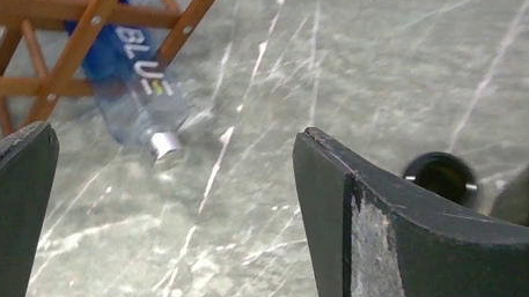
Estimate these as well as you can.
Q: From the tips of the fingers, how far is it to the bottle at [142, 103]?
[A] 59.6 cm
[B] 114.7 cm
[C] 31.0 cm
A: [C]
